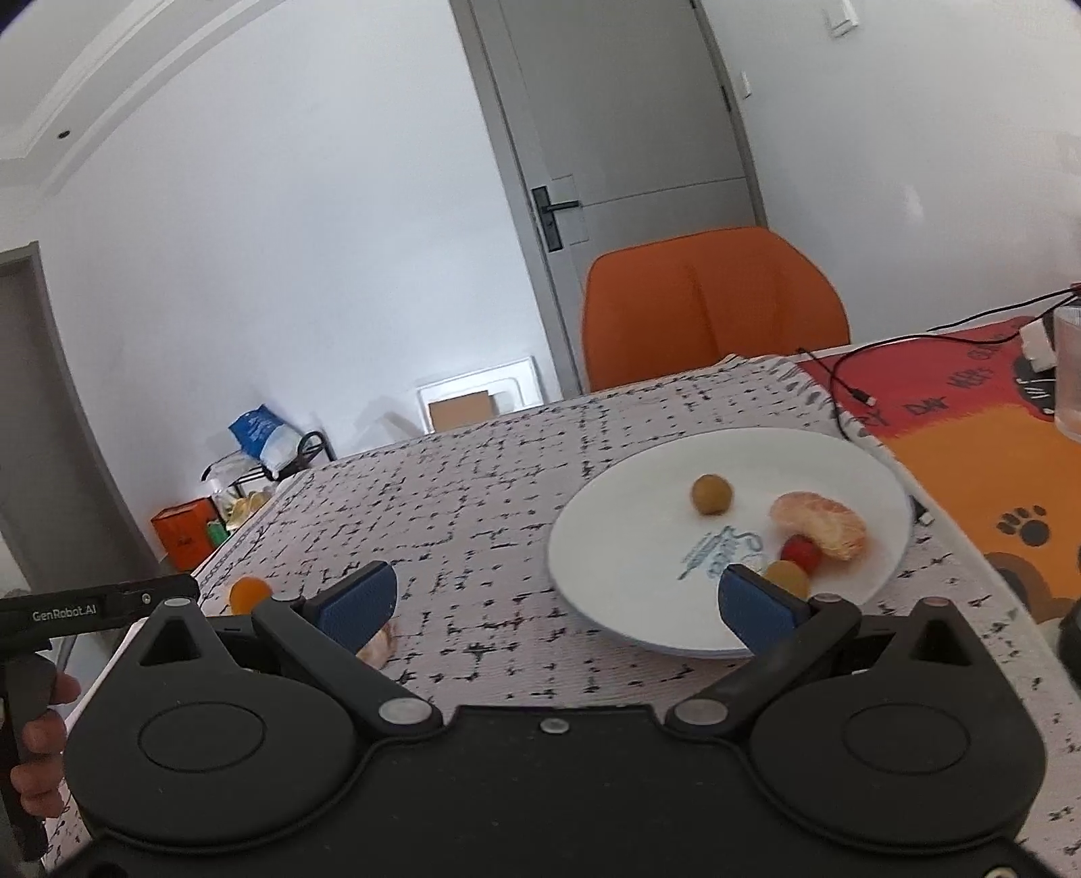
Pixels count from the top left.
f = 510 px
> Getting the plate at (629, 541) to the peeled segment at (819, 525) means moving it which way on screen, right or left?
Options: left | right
right
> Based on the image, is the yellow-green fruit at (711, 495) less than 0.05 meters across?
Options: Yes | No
Yes
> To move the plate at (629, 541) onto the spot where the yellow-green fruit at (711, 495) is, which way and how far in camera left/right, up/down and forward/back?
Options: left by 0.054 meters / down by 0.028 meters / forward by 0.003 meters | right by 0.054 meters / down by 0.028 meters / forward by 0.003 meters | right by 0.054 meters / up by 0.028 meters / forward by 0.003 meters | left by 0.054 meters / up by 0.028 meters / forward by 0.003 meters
right by 0.054 meters / up by 0.028 meters / forward by 0.003 meters
